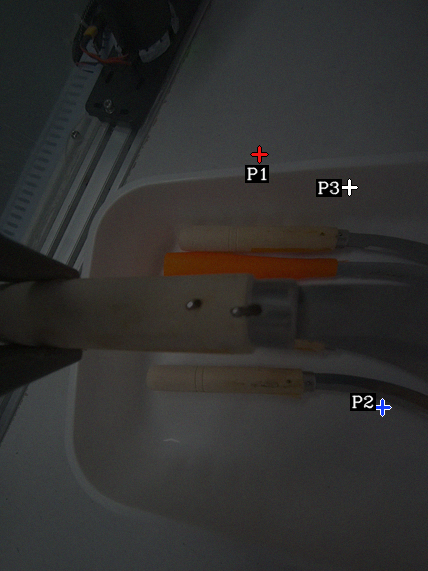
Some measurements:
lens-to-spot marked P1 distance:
24.1 cm.
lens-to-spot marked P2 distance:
19.3 cm.
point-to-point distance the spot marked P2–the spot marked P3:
17.4 cm.
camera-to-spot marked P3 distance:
18.1 cm.
